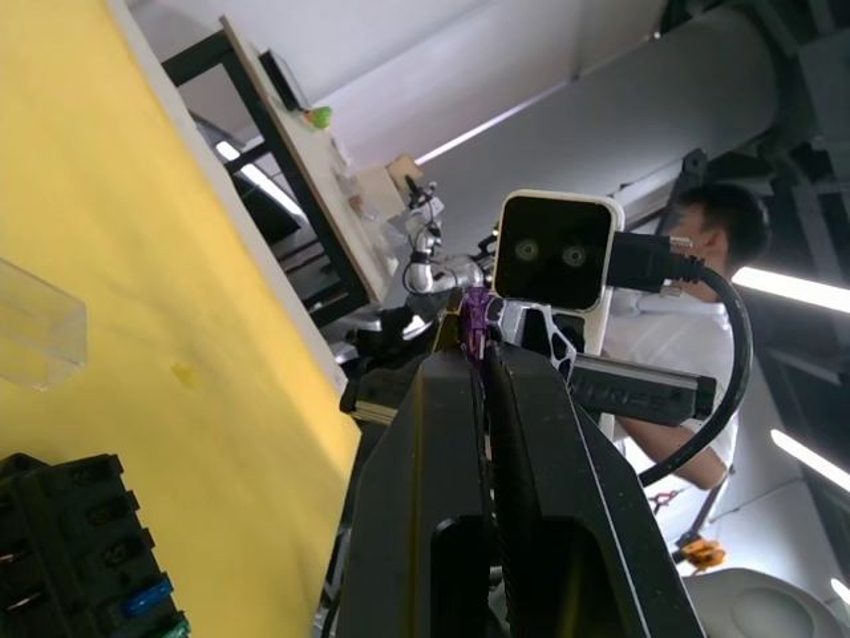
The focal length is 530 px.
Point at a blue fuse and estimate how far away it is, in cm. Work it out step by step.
Position in the image: (140, 604)
Edges: (124, 613), (170, 584)
Span in the image = √((170 - 124)² + (613 - 584)²) = 54 px
True span ≈ 1.8 cm
Depth = focal length × true span / span in the image = 530 × 1.8 / 54 = 17.7 cm
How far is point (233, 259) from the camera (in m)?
0.548
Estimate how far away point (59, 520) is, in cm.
17.1
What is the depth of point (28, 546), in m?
0.164
